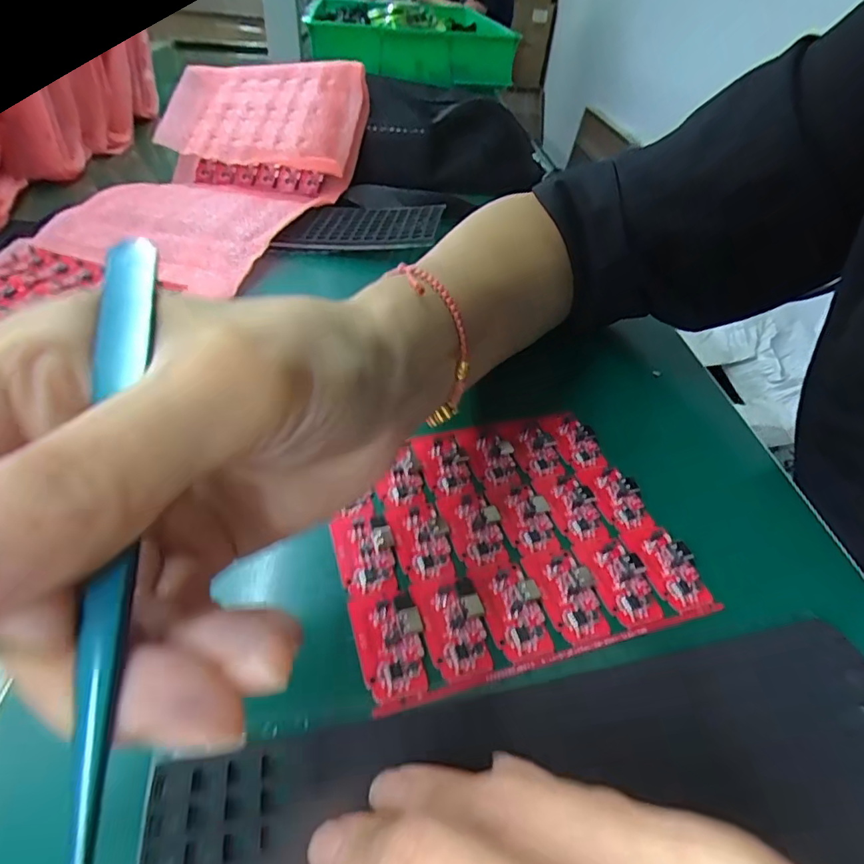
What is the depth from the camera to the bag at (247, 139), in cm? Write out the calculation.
Opposite edges: (161, 119), (363, 135)
True size parallel to the image plane ≈ 18.4 cm
Size in pixels = sqrt((363 - 161)^2 + (135 - 119)^2) = 203 px
Focal length ≈ 530 px
Distance = focal length * true size / size in pixels = 530 * 18.4 / 203 = 48.0 cm
